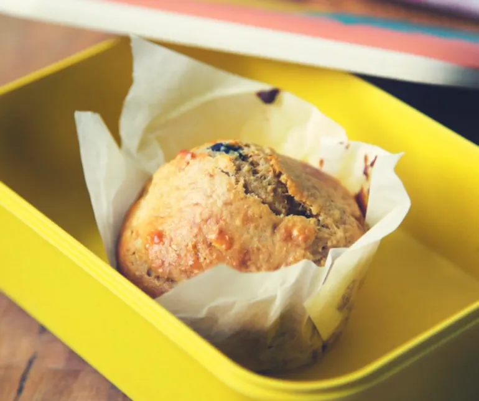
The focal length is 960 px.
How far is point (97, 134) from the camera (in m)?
0.302
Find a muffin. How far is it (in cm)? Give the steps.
Position in the image: (238, 235)
Edges: (141, 193), (318, 267)
Apparent size = √((318 - 141)² + (267 - 193)²) = 192 px
Physical size ≈ 5.4 cm
Distance = focal length · physical size / apparent size = 960 · 5.4 / 192 = 27.0 cm
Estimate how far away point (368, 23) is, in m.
0.319
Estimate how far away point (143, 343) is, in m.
0.236
